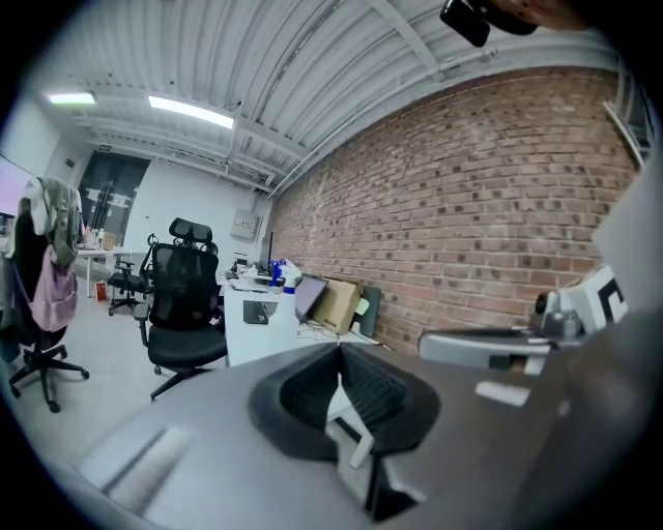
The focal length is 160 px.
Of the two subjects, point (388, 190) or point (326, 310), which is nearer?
point (326, 310)

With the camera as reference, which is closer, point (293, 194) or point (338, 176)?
point (338, 176)

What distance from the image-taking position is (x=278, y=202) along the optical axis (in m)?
2.88

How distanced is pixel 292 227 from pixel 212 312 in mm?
1351

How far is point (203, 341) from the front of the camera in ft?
2.58

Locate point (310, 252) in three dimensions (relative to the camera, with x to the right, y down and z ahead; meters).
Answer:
(-0.216, -0.127, 1.503)

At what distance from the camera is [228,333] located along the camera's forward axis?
473mm

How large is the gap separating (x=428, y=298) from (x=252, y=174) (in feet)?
11.27

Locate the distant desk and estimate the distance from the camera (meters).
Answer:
[244,344], 0.439 meters

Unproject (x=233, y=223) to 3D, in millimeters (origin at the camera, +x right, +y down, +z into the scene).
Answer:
(-1960, -836, 2746)

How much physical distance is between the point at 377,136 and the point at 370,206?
0.71 m

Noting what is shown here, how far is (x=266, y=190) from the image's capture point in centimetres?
289.6

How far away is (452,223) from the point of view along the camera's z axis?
0.60 meters

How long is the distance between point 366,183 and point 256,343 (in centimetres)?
119.4

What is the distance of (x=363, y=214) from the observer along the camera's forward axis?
41.58 inches

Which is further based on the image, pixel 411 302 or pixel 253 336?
pixel 411 302

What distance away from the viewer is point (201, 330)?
2.892 ft

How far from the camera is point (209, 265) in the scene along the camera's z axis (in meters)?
1.06
